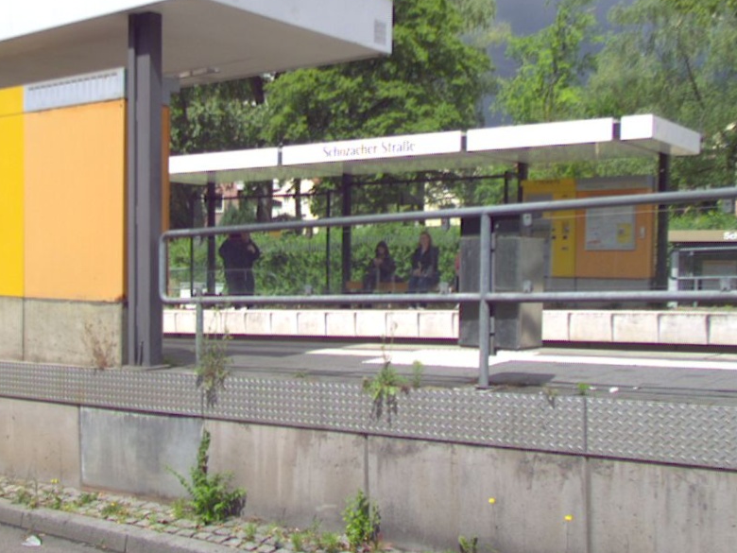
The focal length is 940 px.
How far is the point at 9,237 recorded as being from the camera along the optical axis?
6.85 metres

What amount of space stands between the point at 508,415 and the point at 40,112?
4.07 meters

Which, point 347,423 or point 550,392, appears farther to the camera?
point 347,423

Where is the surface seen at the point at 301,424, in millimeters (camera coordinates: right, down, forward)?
(-382, 808, 5290)

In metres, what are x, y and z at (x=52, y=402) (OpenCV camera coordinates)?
(-2.27, 0.88, 6.52)

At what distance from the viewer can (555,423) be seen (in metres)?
4.50

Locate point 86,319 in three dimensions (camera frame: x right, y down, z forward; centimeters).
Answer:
(-196, 28, 637)

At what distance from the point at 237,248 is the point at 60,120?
1240 centimetres

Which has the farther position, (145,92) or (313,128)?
(313,128)

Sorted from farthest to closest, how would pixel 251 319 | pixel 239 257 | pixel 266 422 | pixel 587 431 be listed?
pixel 239 257, pixel 251 319, pixel 266 422, pixel 587 431

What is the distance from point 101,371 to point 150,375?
20.3 inches

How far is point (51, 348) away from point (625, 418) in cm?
408

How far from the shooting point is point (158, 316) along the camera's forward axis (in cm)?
610

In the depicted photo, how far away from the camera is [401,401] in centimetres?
495

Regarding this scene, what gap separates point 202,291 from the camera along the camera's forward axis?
586 cm

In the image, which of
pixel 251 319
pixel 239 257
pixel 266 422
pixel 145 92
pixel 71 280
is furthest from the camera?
pixel 239 257

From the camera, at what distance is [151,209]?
19.9 feet

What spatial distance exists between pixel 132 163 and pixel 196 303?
1.14 metres

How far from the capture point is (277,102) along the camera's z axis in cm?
3750

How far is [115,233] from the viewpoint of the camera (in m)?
6.20

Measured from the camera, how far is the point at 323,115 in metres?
36.9

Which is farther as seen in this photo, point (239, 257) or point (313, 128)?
point (313, 128)

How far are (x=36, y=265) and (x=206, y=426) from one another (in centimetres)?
199
